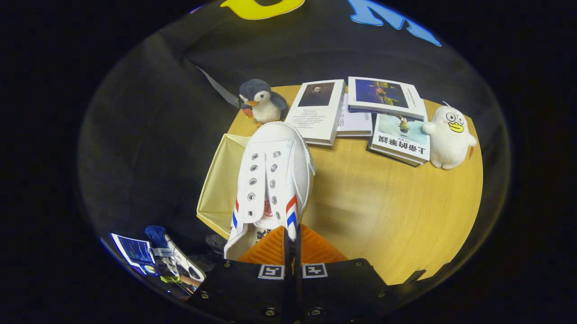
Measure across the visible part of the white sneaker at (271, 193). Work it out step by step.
Actual span ≈ 7.2 cm
Edges: (237, 186), (307, 201)
Span in pixels = √((307 − 237)² + (201 − 186)²) = 72 px
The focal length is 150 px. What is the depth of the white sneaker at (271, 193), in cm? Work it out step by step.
Distance = focal length × actual span ÷ span in pixels = 150 × 7.2 ÷ 72 = 15.0 cm
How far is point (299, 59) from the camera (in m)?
0.473
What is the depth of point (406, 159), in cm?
31.8
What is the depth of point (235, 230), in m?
0.127
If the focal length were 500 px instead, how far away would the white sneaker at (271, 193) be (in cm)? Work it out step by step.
Distance = focal length × actual span ÷ span in pixels = 500 × 7.2 ÷ 72 = 50.0 cm
